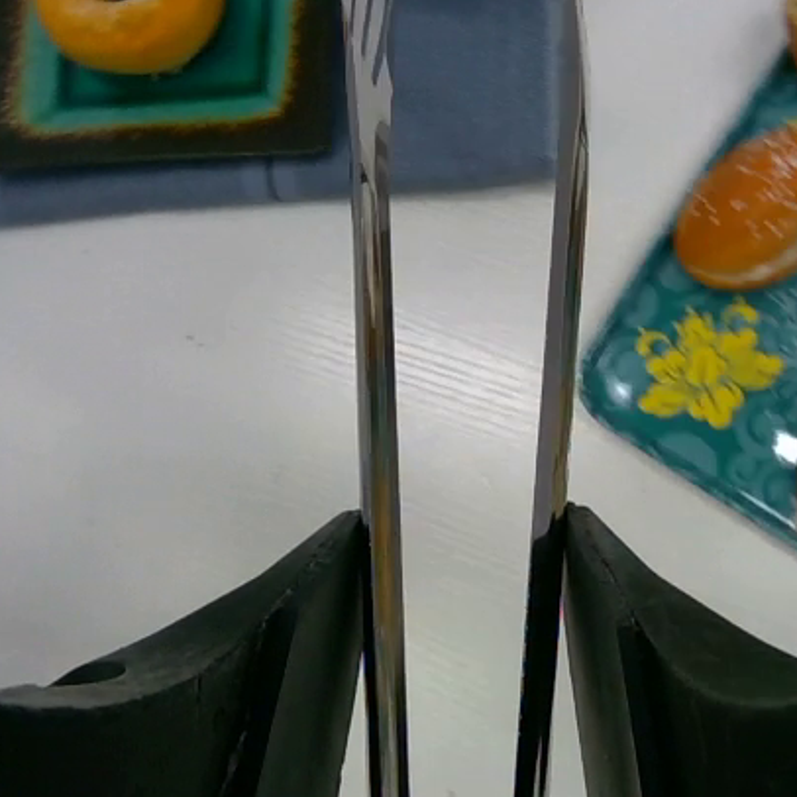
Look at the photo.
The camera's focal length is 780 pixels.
From the camera's point of view, which way should the gripper move to reach the orange donut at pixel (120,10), left or right?
Left.
Seen from the wrist camera, should the robot steer its gripper left or right to retreat from the orange donut?
Right.
Does a rightward nudge carry the blue flowered tray at pixel (717,381) toward the centre or away from the centre of the image?
Away from the centre.
